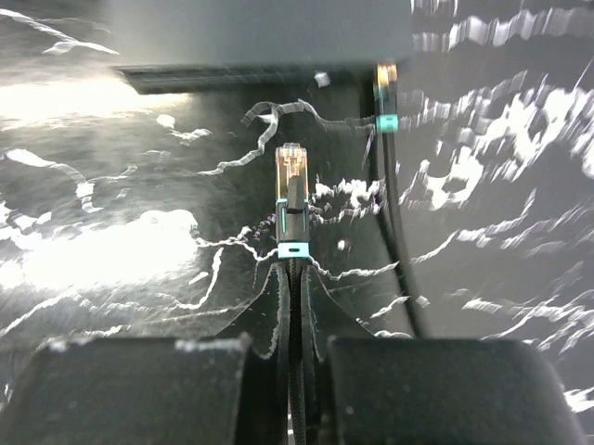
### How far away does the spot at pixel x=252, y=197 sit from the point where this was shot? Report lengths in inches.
8.4 in

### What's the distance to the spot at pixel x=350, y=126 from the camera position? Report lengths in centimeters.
22.3 cm

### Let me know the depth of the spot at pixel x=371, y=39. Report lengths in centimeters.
19.9 cm

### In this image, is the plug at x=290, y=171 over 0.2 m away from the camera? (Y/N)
N

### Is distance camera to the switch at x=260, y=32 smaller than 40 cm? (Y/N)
Y

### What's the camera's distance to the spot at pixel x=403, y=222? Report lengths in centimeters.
23.6 cm

